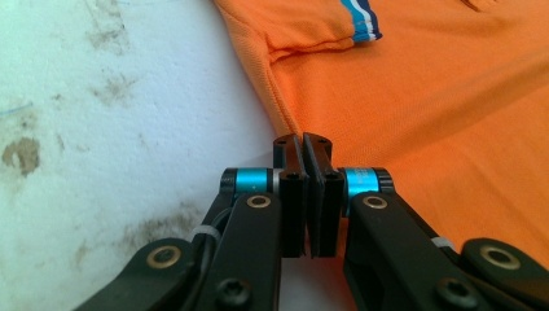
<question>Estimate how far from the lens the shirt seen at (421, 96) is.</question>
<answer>The depth is 14.7 cm.</answer>
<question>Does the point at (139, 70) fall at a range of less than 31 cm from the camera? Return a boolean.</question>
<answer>true</answer>
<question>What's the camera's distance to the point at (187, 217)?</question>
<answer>Somewhere near 10.4 cm.</answer>
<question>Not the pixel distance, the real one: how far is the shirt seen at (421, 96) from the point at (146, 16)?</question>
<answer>It's about 15.6 cm.</answer>
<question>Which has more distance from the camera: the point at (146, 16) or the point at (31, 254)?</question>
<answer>The point at (146, 16) sits farther back.</answer>
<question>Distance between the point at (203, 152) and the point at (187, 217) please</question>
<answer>About 2.8 cm apart.</answer>
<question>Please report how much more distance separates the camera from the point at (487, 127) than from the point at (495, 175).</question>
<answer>That's about 2.3 cm.</answer>
